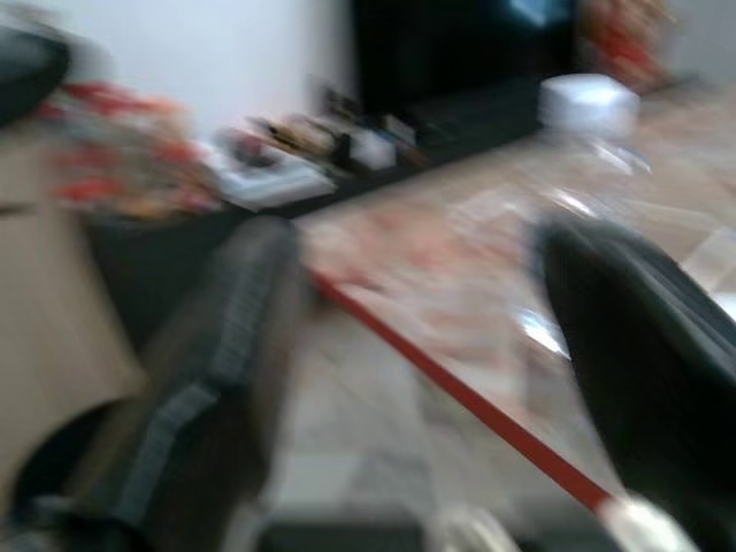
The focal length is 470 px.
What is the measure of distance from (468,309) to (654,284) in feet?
0.766

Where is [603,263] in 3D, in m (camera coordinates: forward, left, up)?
(0.074, -0.038, 0.001)

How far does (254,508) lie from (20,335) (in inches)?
38.40

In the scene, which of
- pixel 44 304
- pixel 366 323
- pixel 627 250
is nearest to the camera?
pixel 627 250

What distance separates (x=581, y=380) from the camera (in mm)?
84

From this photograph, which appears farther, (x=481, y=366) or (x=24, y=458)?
(x=24, y=458)

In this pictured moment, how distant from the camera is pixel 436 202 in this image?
473mm

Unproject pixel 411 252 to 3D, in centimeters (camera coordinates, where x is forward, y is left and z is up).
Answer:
(38.4, -3.9, 1.3)

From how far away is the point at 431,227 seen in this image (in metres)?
0.423

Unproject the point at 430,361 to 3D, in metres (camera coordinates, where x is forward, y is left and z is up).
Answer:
(0.263, -0.038, -0.053)

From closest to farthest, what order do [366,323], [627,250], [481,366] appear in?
[627,250]
[481,366]
[366,323]

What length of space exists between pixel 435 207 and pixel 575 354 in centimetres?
38.8

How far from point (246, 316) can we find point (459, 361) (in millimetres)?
209

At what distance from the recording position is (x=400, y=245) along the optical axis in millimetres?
398

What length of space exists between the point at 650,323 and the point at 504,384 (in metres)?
0.183

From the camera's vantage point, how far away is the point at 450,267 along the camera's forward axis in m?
0.352

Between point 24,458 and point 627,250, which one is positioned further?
point 24,458

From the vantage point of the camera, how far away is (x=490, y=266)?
0.343 metres

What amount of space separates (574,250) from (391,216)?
381 millimetres

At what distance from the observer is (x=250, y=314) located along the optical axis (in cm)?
6.4

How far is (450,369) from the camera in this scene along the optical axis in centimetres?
25.2

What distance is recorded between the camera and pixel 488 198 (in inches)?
18.31

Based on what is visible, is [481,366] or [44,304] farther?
[44,304]
